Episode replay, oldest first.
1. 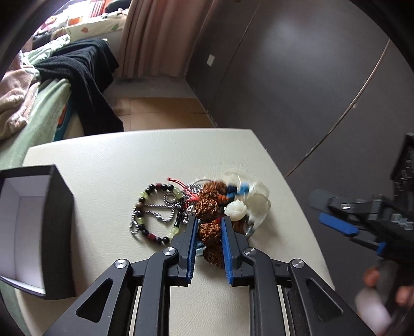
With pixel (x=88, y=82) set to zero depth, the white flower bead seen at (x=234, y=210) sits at -27 centimetres.
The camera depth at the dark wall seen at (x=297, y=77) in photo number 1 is 47 centimetres.
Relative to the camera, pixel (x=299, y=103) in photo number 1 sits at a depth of 50 centimetres.
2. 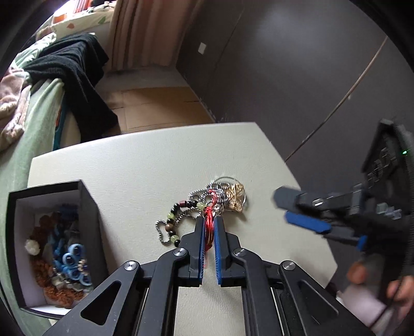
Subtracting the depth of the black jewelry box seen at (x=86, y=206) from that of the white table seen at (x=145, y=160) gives 9 centimetres.
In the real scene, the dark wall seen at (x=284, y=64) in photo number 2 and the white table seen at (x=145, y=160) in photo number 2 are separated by 68 centimetres, point to point.
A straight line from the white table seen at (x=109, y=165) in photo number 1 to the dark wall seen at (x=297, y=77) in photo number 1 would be 69 centimetres long.
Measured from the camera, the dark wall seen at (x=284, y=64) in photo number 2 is 49 centimetres away.
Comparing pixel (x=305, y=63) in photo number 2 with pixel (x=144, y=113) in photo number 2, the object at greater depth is pixel (x=144, y=113) in photo number 2.
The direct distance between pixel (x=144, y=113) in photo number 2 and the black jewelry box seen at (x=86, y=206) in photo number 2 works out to 90 centimetres.
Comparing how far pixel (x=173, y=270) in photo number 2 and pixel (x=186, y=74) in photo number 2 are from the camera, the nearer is pixel (x=173, y=270) in photo number 2.
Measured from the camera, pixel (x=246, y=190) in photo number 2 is 23 centimetres away.
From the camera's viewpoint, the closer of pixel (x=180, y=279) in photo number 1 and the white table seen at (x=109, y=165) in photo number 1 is pixel (x=180, y=279) in photo number 1.
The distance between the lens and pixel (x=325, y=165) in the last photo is 48 centimetres.
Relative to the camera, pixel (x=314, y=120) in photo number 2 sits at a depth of 47 centimetres.
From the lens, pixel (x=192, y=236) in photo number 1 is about 10 centimetres away.
